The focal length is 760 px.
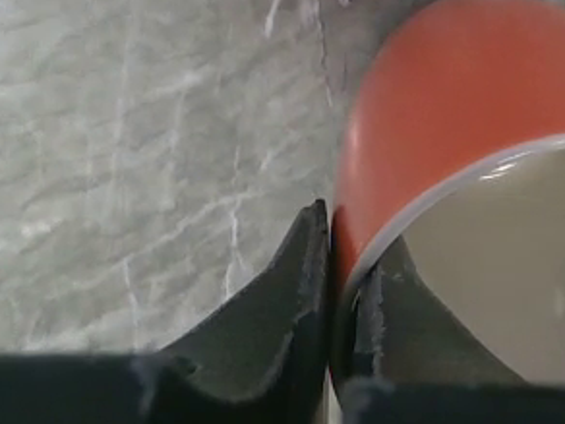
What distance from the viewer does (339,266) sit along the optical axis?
11.6 cm

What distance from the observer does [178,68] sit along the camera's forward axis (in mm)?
201

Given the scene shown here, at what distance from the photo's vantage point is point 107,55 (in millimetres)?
195

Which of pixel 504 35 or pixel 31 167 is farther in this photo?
pixel 31 167

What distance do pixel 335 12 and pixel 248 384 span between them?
149mm

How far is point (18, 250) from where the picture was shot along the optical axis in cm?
22.2

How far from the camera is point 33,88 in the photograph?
19.6 cm

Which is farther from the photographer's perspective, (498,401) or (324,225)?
(324,225)

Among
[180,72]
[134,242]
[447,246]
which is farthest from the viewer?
[134,242]

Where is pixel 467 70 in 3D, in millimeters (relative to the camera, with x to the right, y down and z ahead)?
(32, -24, 126)

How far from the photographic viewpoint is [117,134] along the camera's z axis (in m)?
0.208

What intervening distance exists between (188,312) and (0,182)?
0.071 metres

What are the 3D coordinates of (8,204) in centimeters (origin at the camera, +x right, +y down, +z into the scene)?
(-7.2, -0.3, 21.3)

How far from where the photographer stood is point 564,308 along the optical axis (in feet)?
0.546

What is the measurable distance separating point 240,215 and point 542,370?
104 mm

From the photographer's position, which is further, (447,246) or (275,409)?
(447,246)

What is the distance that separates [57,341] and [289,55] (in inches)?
4.44

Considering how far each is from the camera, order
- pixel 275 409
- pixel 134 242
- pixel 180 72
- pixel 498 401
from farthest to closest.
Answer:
pixel 134 242 → pixel 180 72 → pixel 275 409 → pixel 498 401

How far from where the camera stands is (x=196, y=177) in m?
0.222

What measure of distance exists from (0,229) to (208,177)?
0.185ft

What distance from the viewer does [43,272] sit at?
8.97 inches

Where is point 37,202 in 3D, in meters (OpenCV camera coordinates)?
(-0.065, -0.003, 0.215)

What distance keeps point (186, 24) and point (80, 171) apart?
1.97 inches
